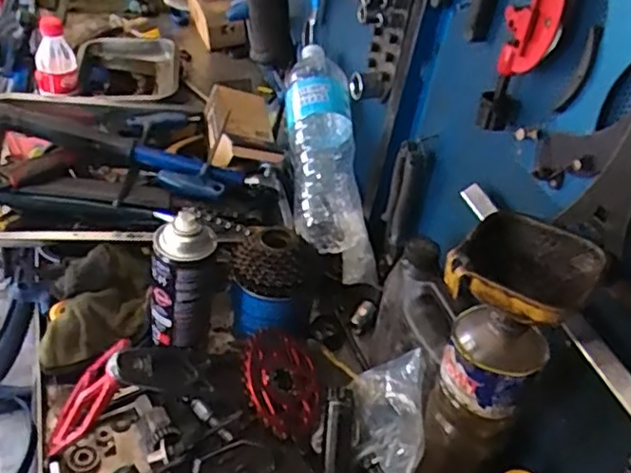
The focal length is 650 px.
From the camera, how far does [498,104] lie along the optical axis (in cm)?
57.0

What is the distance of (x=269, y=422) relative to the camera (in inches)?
25.52

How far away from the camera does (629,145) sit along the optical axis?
0.432 metres

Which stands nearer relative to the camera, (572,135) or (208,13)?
(572,135)

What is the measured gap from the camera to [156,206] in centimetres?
79.9

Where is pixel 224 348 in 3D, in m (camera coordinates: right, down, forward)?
(-0.103, 0.127, 0.737)

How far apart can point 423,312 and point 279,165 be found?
1.100 ft

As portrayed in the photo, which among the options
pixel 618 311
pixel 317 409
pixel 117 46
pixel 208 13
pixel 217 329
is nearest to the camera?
pixel 618 311

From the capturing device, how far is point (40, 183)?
2.567 ft

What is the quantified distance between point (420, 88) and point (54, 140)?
0.463m

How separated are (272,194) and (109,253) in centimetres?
23.4

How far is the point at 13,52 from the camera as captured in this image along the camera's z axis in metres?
1.269

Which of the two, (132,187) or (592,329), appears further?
(132,187)

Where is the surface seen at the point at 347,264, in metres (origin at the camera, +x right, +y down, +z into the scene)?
(0.040, 0.035, 0.818)

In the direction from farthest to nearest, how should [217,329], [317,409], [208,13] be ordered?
[208,13], [217,329], [317,409]

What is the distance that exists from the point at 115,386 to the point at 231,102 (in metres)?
0.488

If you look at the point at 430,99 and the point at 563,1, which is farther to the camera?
the point at 430,99

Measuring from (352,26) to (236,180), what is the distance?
1.003 ft

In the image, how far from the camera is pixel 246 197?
869 mm

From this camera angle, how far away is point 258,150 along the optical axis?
2.843 feet

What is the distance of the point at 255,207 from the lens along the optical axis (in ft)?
2.892

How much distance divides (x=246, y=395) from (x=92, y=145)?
383 millimetres

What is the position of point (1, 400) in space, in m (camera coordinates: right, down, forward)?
(-0.778, 0.406, 1.605)
